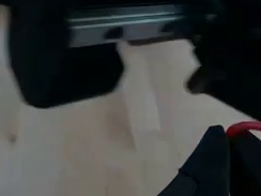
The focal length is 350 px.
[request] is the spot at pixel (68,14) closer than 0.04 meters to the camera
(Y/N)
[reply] N
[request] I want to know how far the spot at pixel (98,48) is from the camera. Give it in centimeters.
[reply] 11.1 centimeters
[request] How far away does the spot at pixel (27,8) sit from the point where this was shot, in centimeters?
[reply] 9.0 centimeters
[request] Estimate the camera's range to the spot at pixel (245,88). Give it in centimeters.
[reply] 12.9 centimeters
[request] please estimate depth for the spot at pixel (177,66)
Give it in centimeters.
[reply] 55.9 centimeters
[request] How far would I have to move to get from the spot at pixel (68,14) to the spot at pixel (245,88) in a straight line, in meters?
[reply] 0.073 meters
